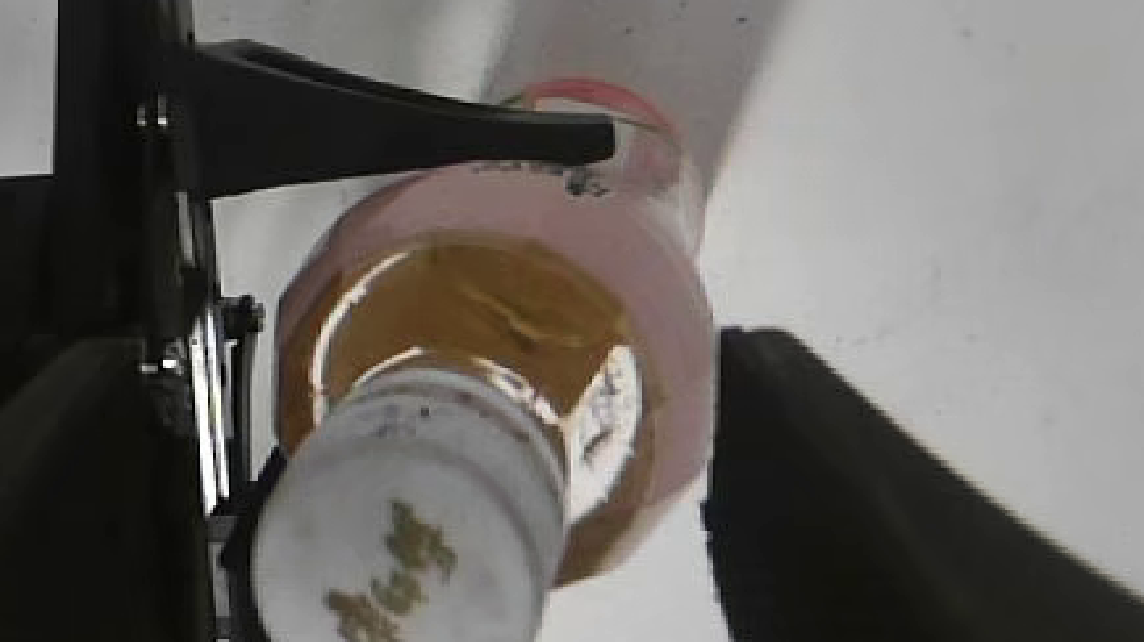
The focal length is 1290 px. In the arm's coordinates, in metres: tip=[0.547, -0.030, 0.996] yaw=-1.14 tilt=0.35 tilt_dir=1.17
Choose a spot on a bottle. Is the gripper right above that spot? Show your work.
Bottle: pixel (506, 327)
Going straight down, the gripper lands at: (430, 431)
Gap right in the image ≈ 0.003 m
Gap up in the image ≈ 0.003 m
Image right, in the arm's axes = (cos(yaw), sin(yaw)) = (cos(-1.14), sin(-1.14)) = (0.418, -0.909)
Image up, in the arm's axes = (-sin(yaw), cos(yaw)) = (0.909, 0.418)
Move = gap right · image right + gap up · image up = 0.003 · (0.418, -0.909) + 0.003 · (0.909, 0.418) = (0.004, -0.001) m
Target = tip + move = (0.547, -0.030) + (0.004, -0.001) = (0.551, -0.031) m
Distance to move = √(0.004² + (-0.001)²) = 0.004 m
Lined up (within 0.02 m)? 0.004 < 0.02, so yes
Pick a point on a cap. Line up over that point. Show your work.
Cap: pixel (401, 569)
Going straight down, the gripper lands at: (430, 431)
Gap right in the image ≈ -0.001 m
Gap up in the image ≈ -0.009 m
Image right, in the arm's axes = (cos(yaw), sin(yaw)) = (cos(-1.14), sin(-1.14)) = (0.418, -0.909)
Image up, in the arm's axes = (-sin(yaw), cos(yaw)) = (0.909, 0.418)
Move = gap right · image right + gap up · image up = -0.001 · (0.418, -0.909) + (-0.009) · (0.909, 0.418) = (-0.009, -0.003) m
Target = tip + move = (0.547, -0.030) + (-0.009, -0.003) = (0.538, -0.033) m
Distance to move = √((-0.009)² + (-0.003)²) = 0.009 m
Already lined up (within 0.02 m)? 0.009 < 0.02, so yes
